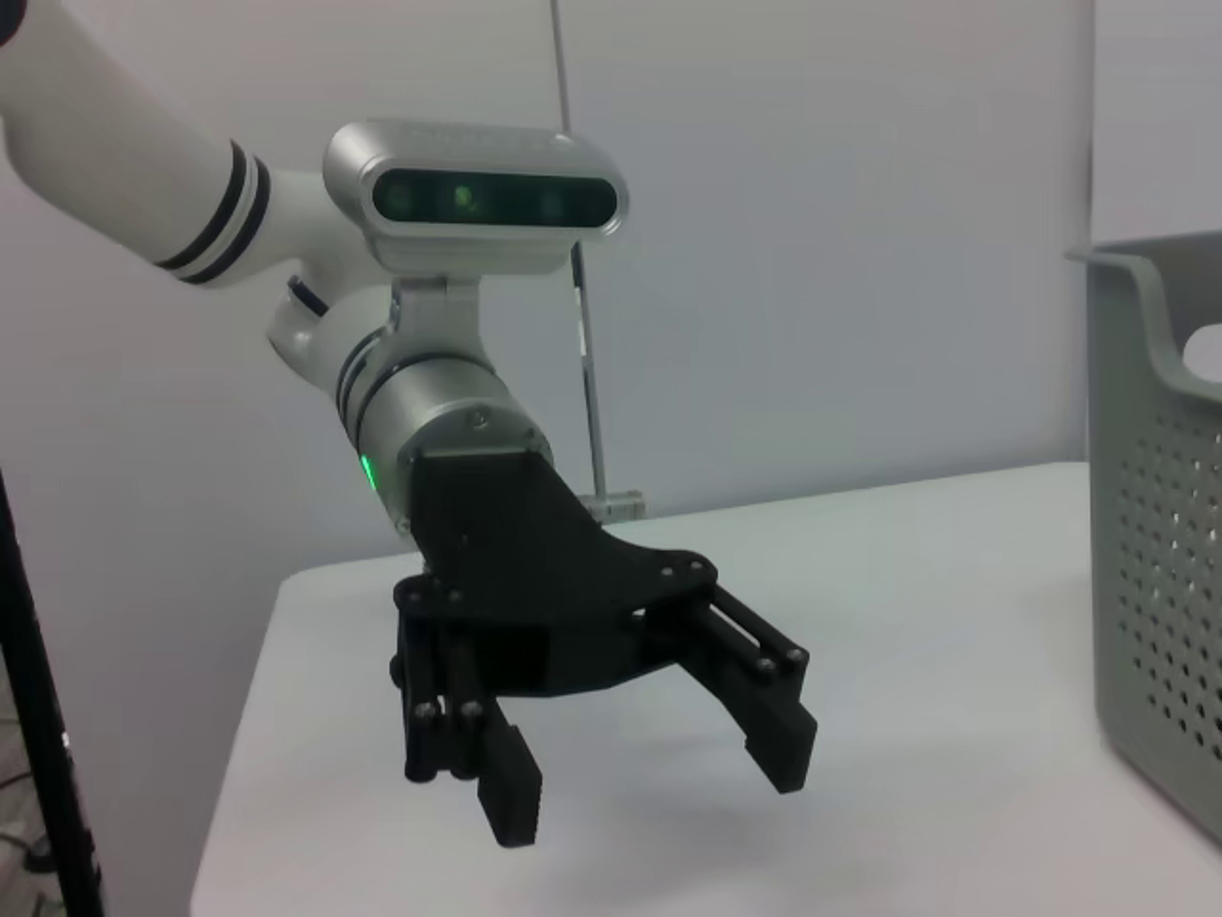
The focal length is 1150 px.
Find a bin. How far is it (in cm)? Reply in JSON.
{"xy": [1165, 556], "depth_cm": 40.4}
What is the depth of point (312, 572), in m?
0.79
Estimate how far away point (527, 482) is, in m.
0.40
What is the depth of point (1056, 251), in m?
0.86
